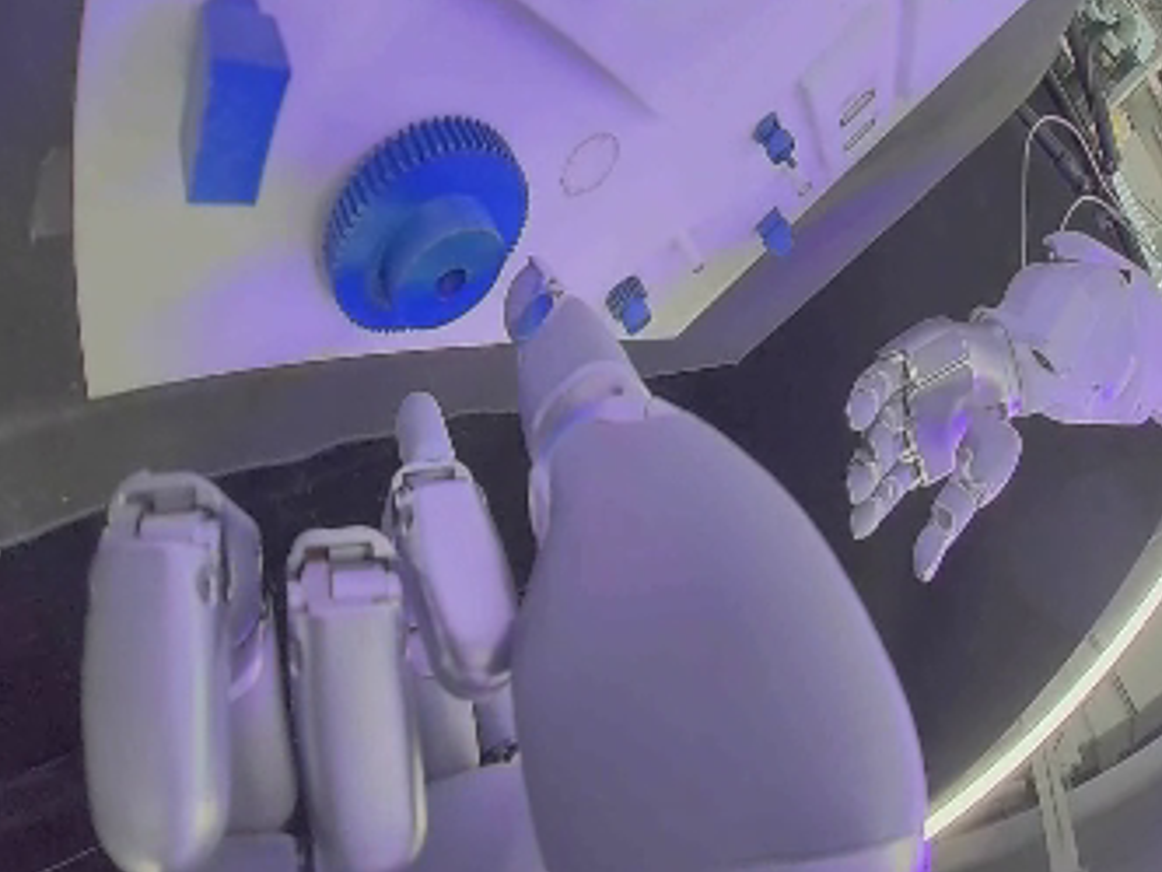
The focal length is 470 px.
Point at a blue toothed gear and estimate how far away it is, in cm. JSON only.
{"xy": [425, 225], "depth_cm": 10.8}
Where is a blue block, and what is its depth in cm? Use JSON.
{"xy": [239, 61], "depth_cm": 4.5}
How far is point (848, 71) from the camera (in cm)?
15.7
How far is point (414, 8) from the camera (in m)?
0.075
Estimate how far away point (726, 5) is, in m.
0.097
